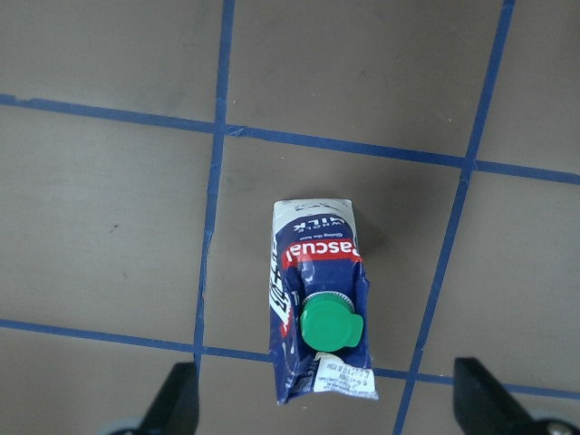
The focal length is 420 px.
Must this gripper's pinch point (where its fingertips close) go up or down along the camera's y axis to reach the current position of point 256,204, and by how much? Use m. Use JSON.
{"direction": "up", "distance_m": 0.071}

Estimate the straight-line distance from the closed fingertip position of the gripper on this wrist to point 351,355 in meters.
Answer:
0.085

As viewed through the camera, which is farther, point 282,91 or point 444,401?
point 444,401

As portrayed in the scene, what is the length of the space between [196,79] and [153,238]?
162mm

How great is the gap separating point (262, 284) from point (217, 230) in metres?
0.072

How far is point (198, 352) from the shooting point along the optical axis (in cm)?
46.3

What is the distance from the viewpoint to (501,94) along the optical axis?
14.97 inches

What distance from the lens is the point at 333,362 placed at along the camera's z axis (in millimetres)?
243

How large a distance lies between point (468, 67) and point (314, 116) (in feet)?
0.466

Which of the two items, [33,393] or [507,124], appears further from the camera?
[33,393]

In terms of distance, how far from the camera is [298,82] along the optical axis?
38.0 centimetres

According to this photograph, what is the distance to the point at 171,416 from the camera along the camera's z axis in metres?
0.114

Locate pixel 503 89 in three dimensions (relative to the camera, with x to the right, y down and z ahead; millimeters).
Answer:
(191, -116, 379)

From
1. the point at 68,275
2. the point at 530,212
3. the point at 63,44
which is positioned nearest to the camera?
the point at 63,44

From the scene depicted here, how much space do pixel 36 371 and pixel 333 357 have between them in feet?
1.307

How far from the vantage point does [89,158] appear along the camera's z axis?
0.403 meters

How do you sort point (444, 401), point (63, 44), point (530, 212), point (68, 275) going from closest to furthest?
point (63, 44)
point (530, 212)
point (68, 275)
point (444, 401)

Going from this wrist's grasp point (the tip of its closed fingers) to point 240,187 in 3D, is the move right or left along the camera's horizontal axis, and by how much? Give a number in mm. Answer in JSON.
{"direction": "left", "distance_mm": 61}

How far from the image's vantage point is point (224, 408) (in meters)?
0.483

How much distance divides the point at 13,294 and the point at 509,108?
20.90 inches

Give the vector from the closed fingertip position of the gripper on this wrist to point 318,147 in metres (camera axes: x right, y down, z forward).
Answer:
(0.013, -0.124, 0.236)

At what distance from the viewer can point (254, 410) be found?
484 millimetres

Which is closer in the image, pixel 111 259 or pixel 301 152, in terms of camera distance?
pixel 301 152

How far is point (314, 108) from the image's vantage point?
1.267ft

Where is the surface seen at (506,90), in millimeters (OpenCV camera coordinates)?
(193, -115, 379)

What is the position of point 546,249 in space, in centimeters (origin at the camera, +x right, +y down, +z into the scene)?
(25.5, 3.2, 42.1)

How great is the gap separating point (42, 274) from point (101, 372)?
5.07 inches
